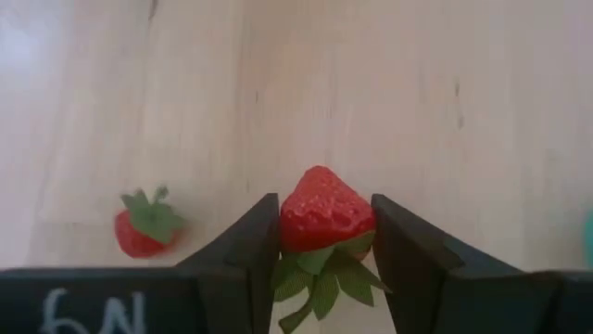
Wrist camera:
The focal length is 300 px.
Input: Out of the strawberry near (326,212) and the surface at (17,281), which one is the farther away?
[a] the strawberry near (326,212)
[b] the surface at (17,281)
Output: [a]
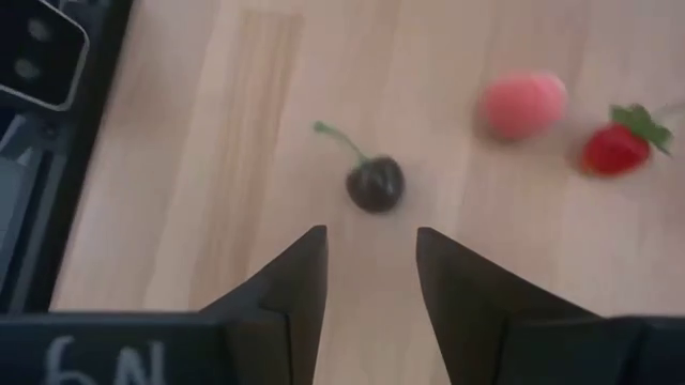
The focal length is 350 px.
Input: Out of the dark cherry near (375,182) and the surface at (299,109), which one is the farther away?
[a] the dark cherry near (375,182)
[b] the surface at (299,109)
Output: [b]
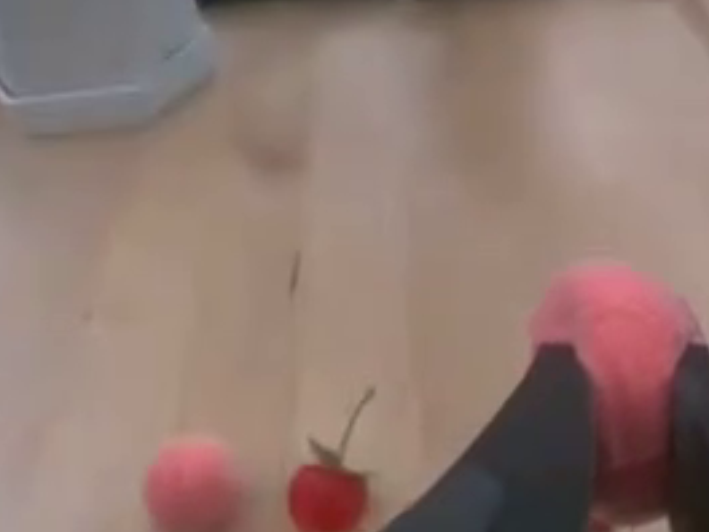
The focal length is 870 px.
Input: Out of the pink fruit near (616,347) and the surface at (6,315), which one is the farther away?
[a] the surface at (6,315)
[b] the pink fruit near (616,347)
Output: [a]
